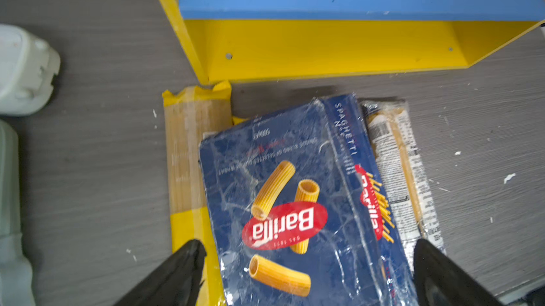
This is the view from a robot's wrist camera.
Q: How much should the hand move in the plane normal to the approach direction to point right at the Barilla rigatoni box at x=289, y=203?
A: Left: 1.3 centimeters; down: 6.6 centimeters.
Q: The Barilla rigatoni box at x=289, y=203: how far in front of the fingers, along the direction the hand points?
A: 9.7 centimeters.
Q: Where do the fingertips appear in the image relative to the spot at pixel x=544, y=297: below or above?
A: Above.
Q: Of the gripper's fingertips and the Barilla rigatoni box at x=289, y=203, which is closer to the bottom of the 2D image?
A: The gripper's fingertips.
